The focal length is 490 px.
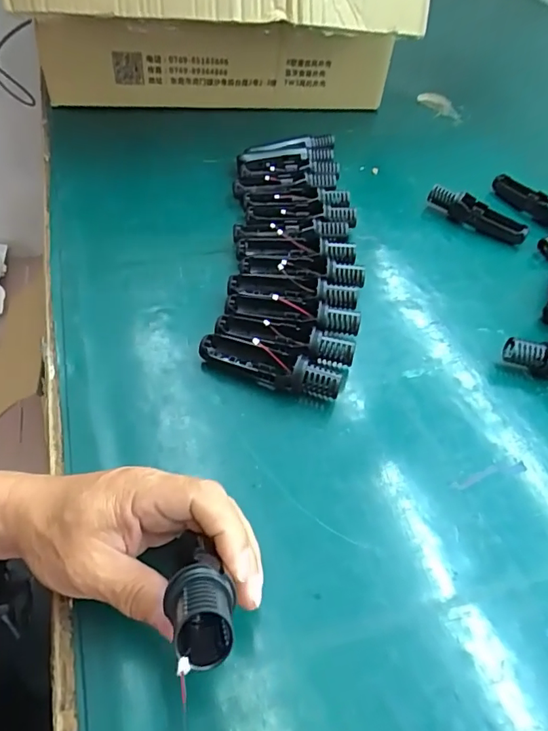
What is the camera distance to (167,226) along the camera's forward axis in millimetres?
556

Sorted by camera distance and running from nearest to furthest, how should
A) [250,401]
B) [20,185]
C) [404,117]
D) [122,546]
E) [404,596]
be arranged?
[122,546] < [404,596] < [250,401] < [404,117] < [20,185]

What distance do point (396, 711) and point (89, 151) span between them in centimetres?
69.7

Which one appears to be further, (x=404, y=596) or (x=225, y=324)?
(x=225, y=324)

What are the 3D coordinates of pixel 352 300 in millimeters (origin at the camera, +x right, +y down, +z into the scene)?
(74, -61, 465)

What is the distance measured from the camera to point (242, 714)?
271 mm

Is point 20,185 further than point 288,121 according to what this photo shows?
Yes

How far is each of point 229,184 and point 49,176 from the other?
0.728ft

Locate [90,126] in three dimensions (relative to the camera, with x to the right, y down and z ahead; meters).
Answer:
(-0.267, -0.347, 0.719)

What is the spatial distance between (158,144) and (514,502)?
24.80 inches

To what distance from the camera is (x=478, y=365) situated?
1.488ft

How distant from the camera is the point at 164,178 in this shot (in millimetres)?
627

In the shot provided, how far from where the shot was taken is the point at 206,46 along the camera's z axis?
0.654 metres

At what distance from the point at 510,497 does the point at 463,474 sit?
36 mm

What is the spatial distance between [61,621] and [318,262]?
0.366 metres

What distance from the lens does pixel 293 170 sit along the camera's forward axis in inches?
23.65

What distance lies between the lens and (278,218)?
545mm

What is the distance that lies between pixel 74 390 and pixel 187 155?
40.9cm

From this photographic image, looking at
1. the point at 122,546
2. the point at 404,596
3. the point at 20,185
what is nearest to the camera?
the point at 122,546

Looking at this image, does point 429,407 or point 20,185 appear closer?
point 429,407

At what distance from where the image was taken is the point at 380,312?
1.580ft

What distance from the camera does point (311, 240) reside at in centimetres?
50.9

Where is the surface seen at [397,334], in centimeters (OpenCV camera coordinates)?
(11.8, -3.0, 47.1)
